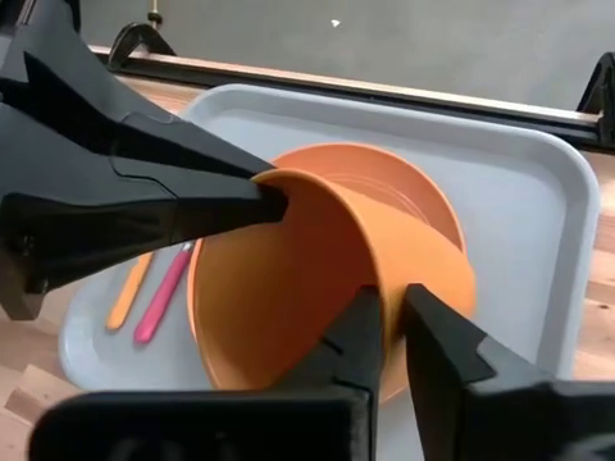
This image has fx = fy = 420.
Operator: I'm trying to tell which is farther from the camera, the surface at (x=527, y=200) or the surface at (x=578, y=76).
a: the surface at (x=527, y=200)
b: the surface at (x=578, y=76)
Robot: b: the surface at (x=578, y=76)
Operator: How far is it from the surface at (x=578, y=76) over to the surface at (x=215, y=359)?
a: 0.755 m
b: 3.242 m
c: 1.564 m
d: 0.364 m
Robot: c: 1.564 m
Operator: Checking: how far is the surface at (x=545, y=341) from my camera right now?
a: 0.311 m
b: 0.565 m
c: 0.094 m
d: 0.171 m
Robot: a: 0.311 m
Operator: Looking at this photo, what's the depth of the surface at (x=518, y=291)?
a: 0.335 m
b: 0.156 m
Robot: a: 0.335 m
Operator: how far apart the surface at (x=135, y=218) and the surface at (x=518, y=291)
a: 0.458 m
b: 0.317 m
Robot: b: 0.317 m
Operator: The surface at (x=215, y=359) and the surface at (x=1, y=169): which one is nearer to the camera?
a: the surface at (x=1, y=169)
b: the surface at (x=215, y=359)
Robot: a: the surface at (x=1, y=169)
